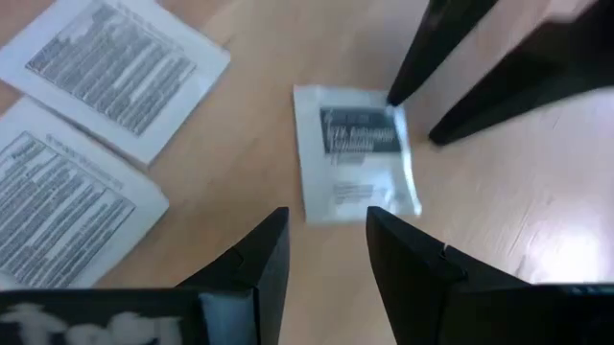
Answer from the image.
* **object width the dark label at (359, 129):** 2 cm
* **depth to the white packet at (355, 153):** 13 cm
